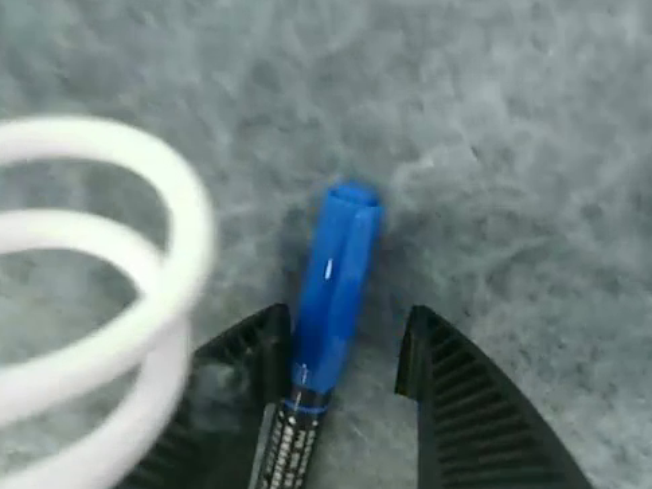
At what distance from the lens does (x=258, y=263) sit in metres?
0.130

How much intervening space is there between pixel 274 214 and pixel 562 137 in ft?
0.192

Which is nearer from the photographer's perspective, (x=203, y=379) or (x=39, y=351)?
(x=203, y=379)

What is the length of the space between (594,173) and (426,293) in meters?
0.040

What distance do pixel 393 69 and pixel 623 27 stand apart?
0.136ft

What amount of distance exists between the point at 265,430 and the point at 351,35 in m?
0.083

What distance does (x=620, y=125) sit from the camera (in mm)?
110

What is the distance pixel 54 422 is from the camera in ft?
0.493

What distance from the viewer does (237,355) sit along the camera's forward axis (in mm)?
111

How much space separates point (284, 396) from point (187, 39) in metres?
0.075

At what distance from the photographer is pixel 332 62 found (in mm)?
118

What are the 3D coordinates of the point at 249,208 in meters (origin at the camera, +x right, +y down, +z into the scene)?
(-0.016, -0.008, 0.128)

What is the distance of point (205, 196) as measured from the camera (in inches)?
5.09

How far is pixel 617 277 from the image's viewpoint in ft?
0.383

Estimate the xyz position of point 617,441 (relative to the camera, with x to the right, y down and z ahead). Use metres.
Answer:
(0.059, 0.040, 0.124)

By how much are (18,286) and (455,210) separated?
99 mm

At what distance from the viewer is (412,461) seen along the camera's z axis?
0.437ft

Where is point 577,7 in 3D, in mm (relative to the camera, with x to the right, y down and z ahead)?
(45, -43, 107)

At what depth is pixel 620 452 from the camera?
0.124 meters
